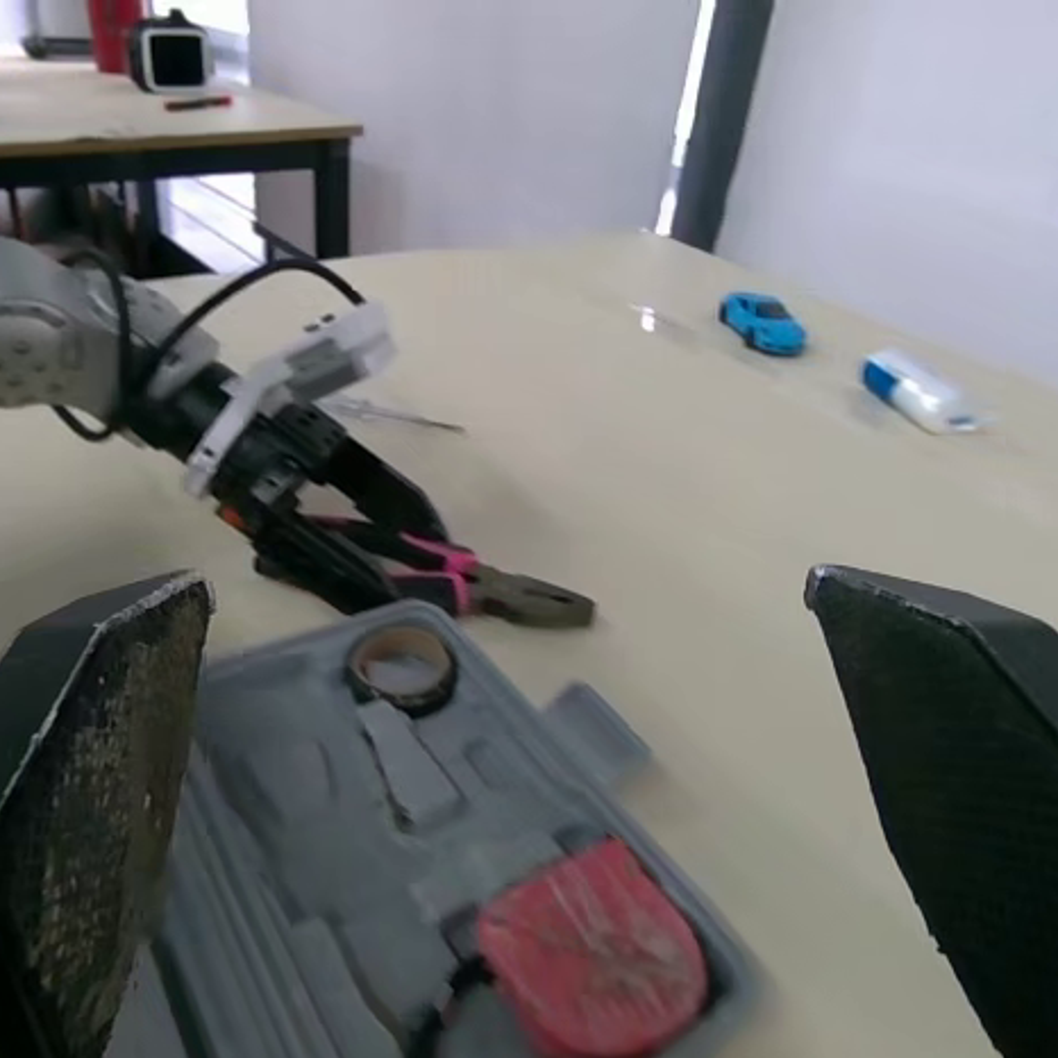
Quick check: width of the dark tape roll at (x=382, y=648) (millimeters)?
approx. 43 mm
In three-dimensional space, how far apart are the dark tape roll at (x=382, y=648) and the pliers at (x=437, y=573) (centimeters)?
approx. 5.7 cm
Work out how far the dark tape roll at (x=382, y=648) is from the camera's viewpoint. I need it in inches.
approx. 14.0 in
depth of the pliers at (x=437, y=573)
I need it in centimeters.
approx. 40.0 cm
